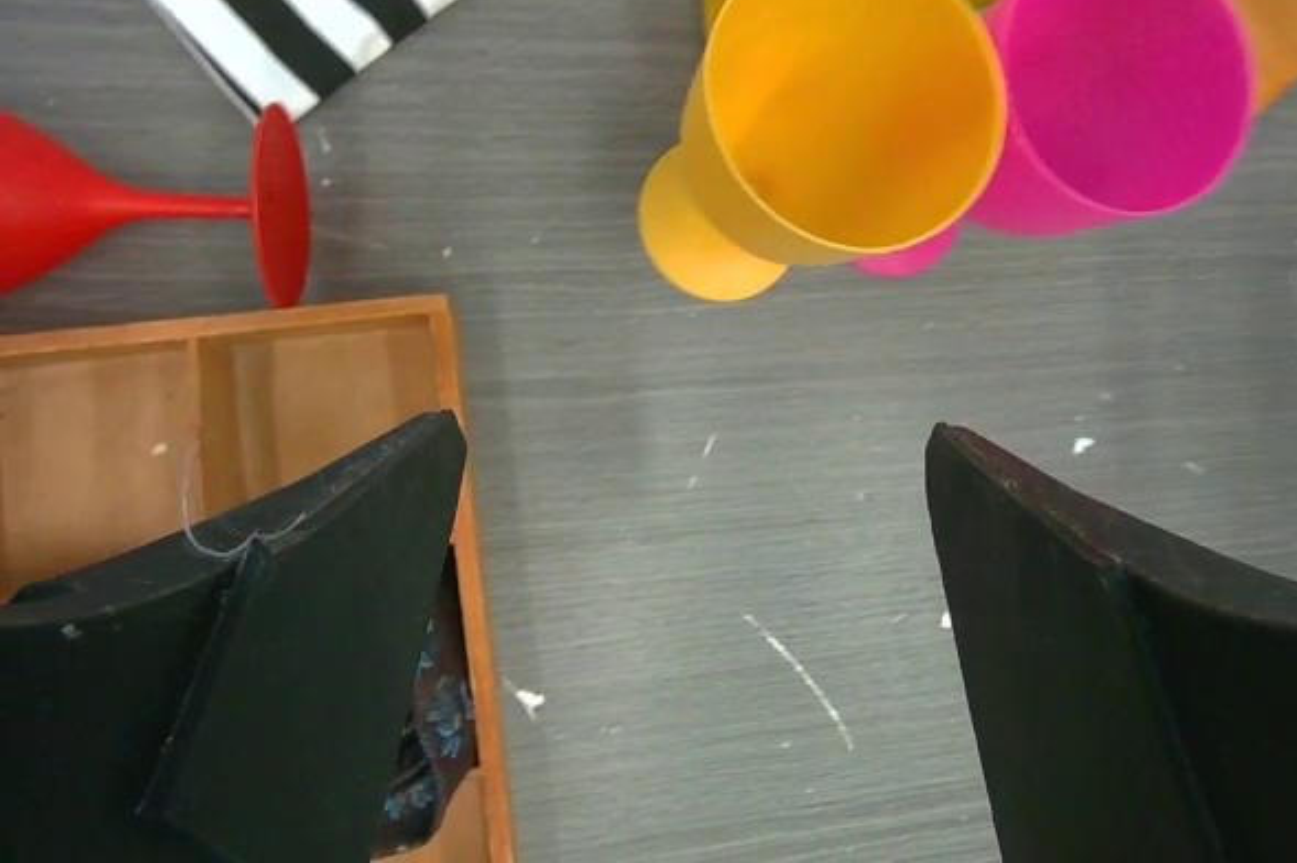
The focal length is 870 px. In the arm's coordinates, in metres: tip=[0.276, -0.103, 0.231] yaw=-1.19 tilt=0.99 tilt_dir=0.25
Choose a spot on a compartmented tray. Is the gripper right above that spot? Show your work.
Compartmented tray: at (252, 399)
Spot straight below the gripper: (596, 426)
Offset right in the picture ~ -0.135 m
Offset up in the picture ~ 0.010 m
Picture right, in the arm's axes = (cos(yaw), sin(yaw)) = (cos(-1.19), sin(-1.19)) = (0.372, -0.928)
Picture up, in the arm's axes = (-sin(yaw), cos(yaw)) = (0.928, 0.372)
Move = offset right * picture right + offset up * picture up = -0.135 * (0.372, -0.928) + 0.010 * (0.928, 0.372) = (-0.041, 0.129) m
Goal = tip + move = (0.276, -0.103) + (-0.041, 0.129) = (0.235, 0.026) m
Distance to move = sqrt((-0.041)**2 + 0.129**2) = 0.135 m
Lined up (within 0.02 m)? 0.135 >= 0.02, so no
